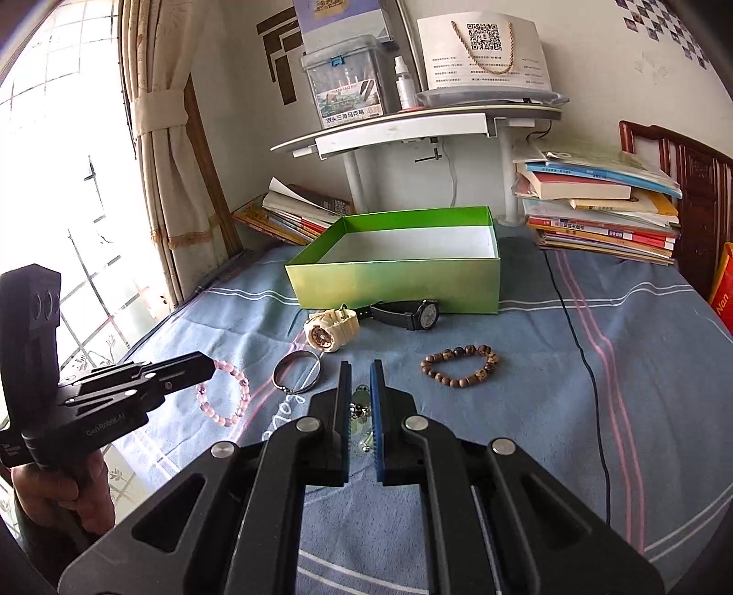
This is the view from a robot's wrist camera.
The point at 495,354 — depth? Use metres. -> Approximately 0.246 m.
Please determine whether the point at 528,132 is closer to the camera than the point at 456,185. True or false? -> True.
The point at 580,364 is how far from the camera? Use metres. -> Approximately 0.208 m.
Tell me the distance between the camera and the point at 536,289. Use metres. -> Approximately 0.324 m.
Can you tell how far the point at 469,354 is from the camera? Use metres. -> Approximately 0.266 m.
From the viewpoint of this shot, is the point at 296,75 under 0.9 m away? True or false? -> True.
